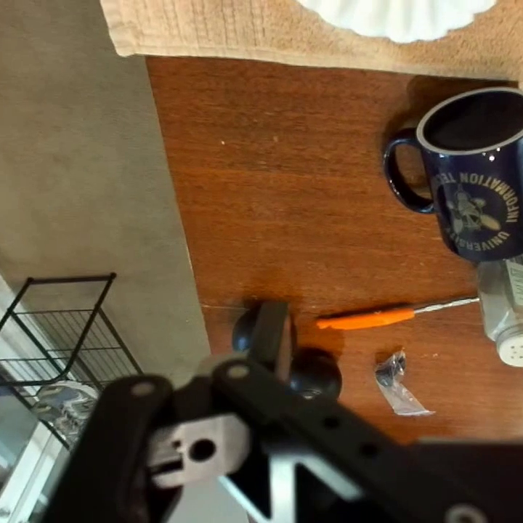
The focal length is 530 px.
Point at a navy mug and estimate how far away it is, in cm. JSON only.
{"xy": [491, 190], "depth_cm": 34.6}
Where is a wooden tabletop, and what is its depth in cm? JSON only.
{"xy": [303, 197], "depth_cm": 46.0}
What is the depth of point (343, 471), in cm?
8.0
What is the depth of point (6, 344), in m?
1.687
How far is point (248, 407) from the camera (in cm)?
10.3
